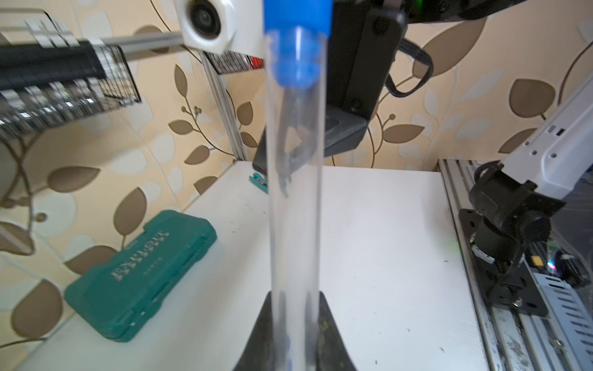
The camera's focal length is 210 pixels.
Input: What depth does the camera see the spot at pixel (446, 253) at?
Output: 15.2in.
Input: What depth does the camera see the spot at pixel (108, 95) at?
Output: 13.5in.
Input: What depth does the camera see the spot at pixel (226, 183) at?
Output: 28.4in.
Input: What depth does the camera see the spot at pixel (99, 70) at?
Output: 12.9in.
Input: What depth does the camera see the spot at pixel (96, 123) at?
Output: 18.2in.
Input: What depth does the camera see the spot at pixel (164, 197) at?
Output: 24.2in.
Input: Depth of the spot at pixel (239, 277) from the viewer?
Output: 16.6in.
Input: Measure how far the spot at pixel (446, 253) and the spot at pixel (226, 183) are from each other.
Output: 24.8in.
